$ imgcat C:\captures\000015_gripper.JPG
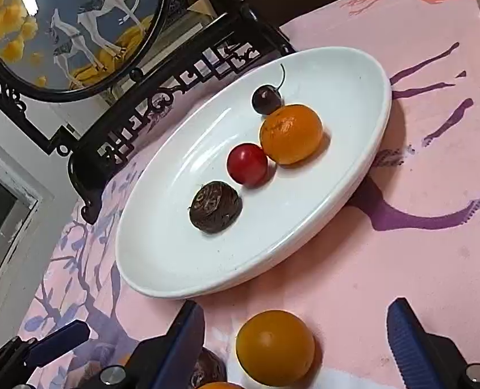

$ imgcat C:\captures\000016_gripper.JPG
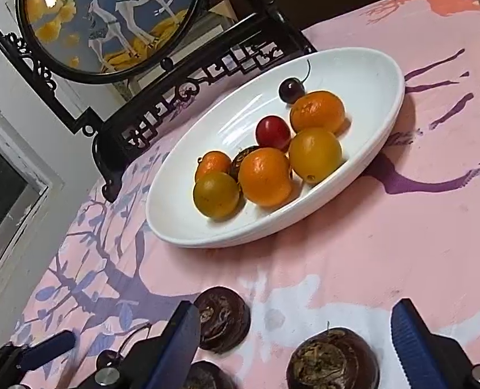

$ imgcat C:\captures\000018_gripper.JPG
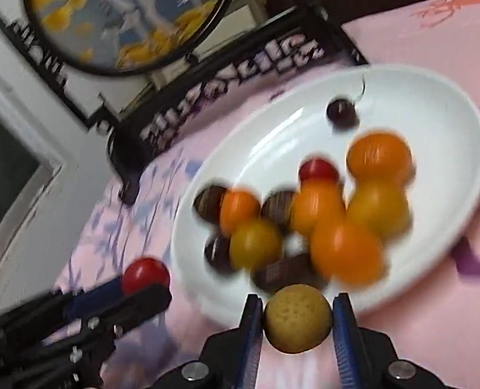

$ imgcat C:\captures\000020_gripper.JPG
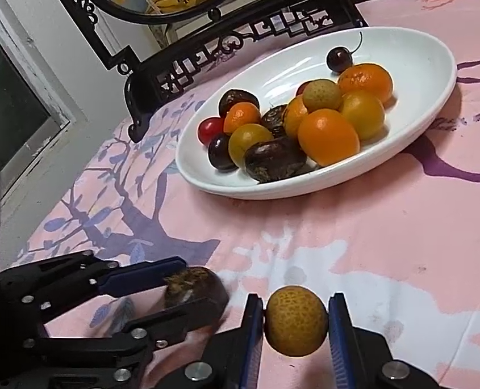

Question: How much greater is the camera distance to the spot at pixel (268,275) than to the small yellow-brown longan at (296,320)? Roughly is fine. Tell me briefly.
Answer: 10 cm farther.

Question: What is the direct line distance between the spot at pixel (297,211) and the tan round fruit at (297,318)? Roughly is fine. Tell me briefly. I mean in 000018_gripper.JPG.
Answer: ~11 cm

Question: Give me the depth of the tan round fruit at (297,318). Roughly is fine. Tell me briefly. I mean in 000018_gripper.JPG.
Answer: About 11 cm.

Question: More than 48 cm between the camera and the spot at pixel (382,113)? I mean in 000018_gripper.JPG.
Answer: no

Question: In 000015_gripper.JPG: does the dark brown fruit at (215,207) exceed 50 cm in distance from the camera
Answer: no

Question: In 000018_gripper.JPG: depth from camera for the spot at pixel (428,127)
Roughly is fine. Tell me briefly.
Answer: The depth is 23 cm.

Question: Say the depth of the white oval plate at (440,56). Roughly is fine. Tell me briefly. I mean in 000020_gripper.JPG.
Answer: About 24 cm from the camera.

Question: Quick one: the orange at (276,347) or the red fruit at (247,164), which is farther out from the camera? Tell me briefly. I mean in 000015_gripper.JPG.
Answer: The red fruit is more distant.

